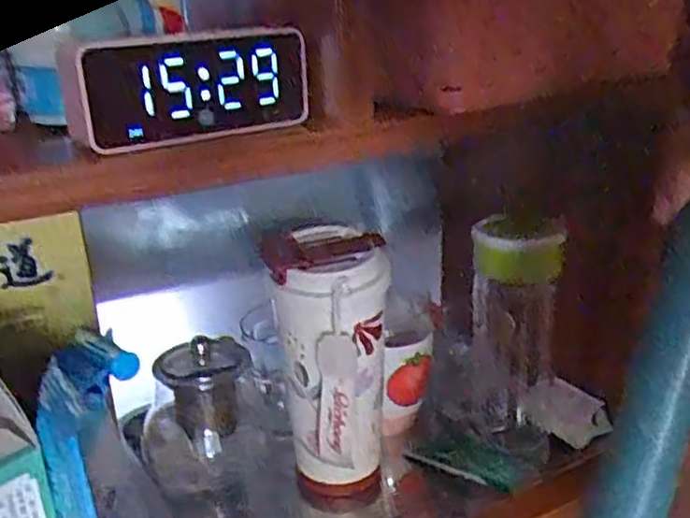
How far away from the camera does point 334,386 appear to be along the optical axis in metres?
0.487

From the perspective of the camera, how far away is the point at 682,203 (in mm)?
551

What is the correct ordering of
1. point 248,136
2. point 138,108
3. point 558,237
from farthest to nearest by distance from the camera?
point 558,237 > point 248,136 > point 138,108

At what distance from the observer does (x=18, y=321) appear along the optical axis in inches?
17.88

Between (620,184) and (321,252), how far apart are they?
0.730ft

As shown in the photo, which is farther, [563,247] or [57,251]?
[563,247]

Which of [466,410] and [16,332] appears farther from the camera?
[466,410]

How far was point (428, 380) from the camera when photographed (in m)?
0.600

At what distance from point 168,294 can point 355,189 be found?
0.198 meters

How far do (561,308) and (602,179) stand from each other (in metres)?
0.108

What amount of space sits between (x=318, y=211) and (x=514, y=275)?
22.1 centimetres

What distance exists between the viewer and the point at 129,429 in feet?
2.023

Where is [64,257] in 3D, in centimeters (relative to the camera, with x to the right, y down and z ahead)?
(-17.8, -0.1, 45.3)

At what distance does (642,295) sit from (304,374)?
28.1 cm

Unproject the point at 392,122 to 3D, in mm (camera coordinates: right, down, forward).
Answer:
(26, -76, 397)

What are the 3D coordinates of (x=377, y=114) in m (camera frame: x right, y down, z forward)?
(0.017, -0.078, 0.383)

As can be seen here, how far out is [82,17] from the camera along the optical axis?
1.460 feet

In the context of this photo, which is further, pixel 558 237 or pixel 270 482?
pixel 270 482

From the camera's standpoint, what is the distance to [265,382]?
608 mm

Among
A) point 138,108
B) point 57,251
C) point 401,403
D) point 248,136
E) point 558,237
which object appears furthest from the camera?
point 401,403

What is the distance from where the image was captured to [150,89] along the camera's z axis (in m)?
0.355

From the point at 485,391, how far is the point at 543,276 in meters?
0.145

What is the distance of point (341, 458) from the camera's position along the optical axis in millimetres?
503
